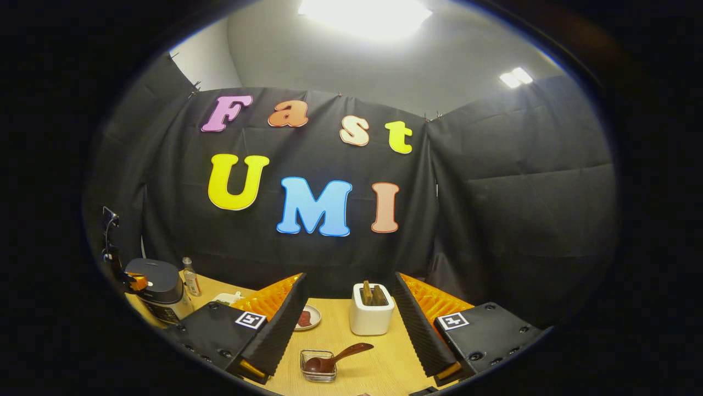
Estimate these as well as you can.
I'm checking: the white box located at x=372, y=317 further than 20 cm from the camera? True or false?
True
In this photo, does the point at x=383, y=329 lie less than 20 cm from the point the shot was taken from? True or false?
False
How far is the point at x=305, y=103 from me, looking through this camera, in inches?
36.6 in
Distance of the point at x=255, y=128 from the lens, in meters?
0.799 m
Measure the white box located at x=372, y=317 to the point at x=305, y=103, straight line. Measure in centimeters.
124.6 cm
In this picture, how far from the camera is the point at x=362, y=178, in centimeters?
94.6 cm
